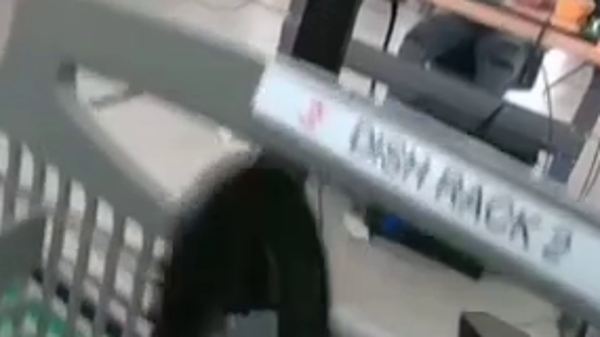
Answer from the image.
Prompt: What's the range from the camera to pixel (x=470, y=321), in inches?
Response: 3.8

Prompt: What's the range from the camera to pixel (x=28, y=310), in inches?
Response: 8.5

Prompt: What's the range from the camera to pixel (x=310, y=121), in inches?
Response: 6.1

